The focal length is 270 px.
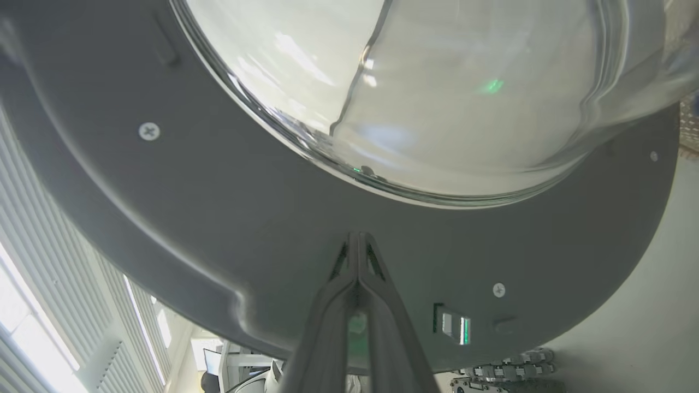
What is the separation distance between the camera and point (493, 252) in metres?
0.12
